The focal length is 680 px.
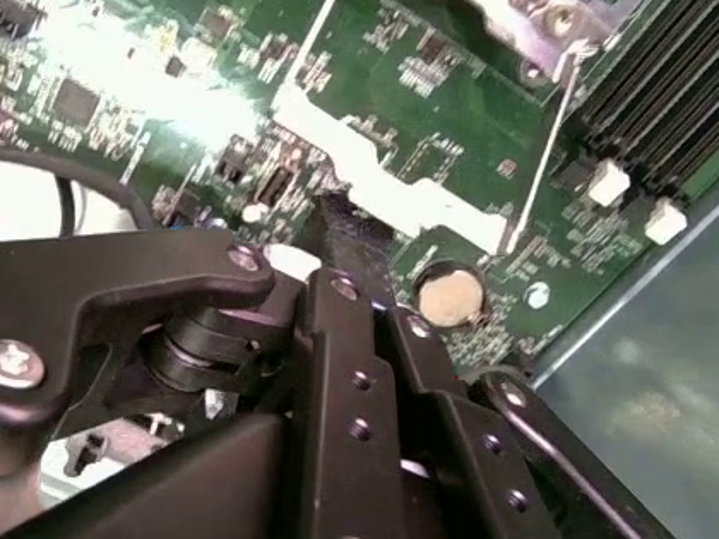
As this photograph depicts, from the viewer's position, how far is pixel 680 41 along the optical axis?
182mm

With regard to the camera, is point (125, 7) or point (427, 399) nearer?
point (427, 399)

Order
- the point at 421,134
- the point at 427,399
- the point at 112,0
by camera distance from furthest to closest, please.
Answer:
the point at 421,134 > the point at 112,0 > the point at 427,399

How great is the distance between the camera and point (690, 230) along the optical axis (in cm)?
20.3

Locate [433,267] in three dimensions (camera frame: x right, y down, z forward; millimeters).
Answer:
(22, 0, 210)

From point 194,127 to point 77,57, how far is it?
0.036m

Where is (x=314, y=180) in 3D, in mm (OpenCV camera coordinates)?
(-13, -26, 197)

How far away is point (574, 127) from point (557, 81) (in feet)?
0.044

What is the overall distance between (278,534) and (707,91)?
168 millimetres

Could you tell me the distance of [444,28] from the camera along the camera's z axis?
0.178 m

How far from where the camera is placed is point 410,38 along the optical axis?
0.179m

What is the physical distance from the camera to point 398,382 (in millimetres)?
114

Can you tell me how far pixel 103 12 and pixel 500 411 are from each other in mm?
138

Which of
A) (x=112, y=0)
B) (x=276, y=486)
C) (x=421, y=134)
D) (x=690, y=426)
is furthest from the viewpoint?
(x=690, y=426)

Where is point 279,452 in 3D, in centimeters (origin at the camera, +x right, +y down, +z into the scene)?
(-1.0, 2.3, 8.3)

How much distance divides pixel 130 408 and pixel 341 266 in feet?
0.178

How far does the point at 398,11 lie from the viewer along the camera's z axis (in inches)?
6.91

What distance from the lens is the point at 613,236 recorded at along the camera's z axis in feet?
0.687

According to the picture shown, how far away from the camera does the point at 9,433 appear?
6.2 cm

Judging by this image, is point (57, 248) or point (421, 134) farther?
point (421, 134)

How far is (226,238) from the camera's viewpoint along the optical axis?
117mm

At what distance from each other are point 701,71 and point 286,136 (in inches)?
4.26

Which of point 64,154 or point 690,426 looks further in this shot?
point 690,426
